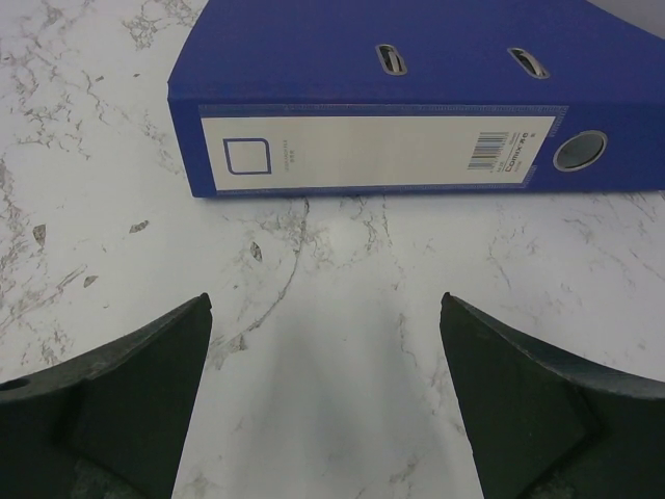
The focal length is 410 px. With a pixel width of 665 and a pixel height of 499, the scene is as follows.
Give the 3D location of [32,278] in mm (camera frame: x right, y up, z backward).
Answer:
(-165, -15, -222)

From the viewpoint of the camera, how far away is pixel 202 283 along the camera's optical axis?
0.23 m

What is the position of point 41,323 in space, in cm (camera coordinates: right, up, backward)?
(-15.1, -3.8, -20.9)

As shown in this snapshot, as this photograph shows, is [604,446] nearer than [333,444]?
Yes

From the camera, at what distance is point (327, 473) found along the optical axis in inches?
7.10

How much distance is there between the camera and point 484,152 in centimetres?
23.4

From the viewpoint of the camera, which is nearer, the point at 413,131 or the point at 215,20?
the point at 413,131

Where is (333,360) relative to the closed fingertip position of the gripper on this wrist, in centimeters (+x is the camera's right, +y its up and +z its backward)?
(0.3, -3.5, -5.9)

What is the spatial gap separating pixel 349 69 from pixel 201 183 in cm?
10.5

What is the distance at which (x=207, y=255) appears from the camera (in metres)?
0.24

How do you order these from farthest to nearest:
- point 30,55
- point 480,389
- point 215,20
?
1. point 30,55
2. point 215,20
3. point 480,389

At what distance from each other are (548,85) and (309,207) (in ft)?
0.49

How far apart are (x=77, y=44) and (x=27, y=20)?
0.195 ft

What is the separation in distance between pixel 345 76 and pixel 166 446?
18.5 cm

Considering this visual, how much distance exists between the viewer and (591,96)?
21.4 centimetres

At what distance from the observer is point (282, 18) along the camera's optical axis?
25.9 cm

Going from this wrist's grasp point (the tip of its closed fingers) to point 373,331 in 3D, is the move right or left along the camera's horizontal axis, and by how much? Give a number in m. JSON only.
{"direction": "right", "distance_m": 0.025}

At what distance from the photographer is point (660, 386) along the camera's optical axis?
0.241 ft

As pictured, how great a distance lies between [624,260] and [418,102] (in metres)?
0.17

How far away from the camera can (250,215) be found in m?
0.25

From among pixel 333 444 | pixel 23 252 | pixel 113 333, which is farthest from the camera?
pixel 23 252

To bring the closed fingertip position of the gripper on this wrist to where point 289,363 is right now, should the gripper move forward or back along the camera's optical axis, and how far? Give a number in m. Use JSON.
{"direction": "forward", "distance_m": 0.056}

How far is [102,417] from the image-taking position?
0.258 feet

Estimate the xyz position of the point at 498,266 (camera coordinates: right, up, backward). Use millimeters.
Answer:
(100, -10, -242)

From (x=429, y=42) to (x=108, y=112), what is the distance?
0.23 m

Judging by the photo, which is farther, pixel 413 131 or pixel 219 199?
pixel 219 199

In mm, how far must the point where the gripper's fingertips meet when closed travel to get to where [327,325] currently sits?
71
